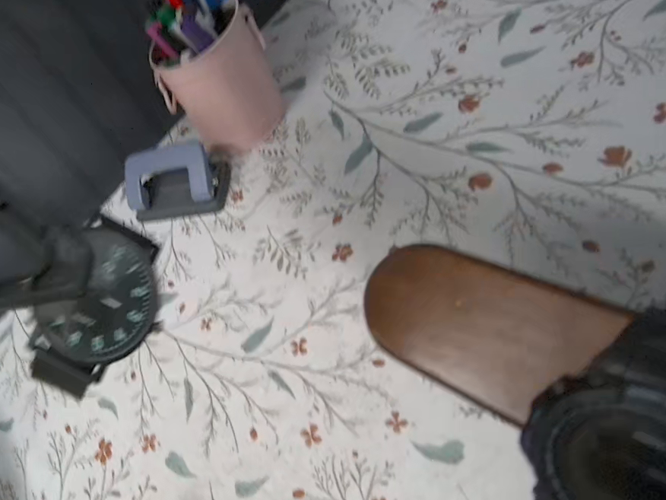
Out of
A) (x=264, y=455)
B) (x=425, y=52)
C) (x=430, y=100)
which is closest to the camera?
(x=264, y=455)

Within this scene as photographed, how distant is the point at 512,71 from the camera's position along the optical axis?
1.553ft

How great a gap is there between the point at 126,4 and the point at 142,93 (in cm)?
10.0

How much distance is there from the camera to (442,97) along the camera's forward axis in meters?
0.481

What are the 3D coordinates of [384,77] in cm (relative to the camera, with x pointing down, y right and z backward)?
(-14.9, 4.0, -51.5)

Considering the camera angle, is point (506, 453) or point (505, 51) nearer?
point (506, 453)

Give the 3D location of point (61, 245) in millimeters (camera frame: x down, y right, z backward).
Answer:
(-1, -74, -126)

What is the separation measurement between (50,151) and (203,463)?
39.4 centimetres

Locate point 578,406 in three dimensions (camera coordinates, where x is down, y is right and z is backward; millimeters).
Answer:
(42, 65, -176)

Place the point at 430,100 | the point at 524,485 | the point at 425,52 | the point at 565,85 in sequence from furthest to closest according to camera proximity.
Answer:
1. the point at 425,52
2. the point at 430,100
3. the point at 565,85
4. the point at 524,485

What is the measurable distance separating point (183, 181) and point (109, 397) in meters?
0.216

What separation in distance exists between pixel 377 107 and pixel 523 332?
1.077 ft

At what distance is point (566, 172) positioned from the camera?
0.414m

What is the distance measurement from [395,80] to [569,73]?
0.127m

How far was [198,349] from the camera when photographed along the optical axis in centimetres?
41.9

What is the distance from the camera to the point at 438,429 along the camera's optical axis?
13.57 inches

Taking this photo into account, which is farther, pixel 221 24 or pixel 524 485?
pixel 221 24

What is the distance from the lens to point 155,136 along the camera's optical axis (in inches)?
25.36

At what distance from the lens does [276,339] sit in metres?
0.405

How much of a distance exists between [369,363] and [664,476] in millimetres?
216

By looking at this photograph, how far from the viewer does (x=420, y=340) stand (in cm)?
21.8

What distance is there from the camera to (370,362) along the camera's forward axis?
0.377m
